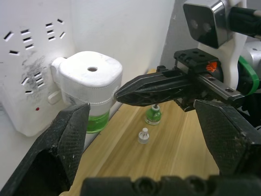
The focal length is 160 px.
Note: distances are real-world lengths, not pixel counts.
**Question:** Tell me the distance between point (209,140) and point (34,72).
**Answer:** About 15.5 centimeters

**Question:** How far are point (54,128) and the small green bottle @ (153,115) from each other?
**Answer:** About 36.5 centimeters

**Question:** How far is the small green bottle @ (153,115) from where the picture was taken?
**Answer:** About 42.1 centimeters

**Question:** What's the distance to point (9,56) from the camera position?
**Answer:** About 12.4 centimeters

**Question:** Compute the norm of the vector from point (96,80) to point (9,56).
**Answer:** About 6.9 centimeters

